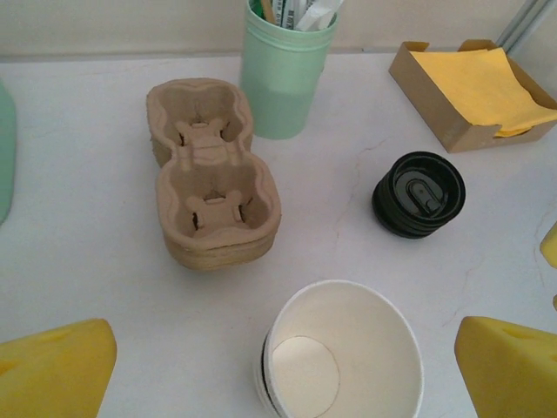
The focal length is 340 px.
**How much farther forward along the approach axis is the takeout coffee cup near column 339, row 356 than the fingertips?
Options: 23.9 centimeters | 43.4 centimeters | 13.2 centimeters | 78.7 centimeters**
13.2 centimeters

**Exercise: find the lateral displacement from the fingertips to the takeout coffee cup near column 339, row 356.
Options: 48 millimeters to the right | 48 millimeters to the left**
48 millimeters to the right

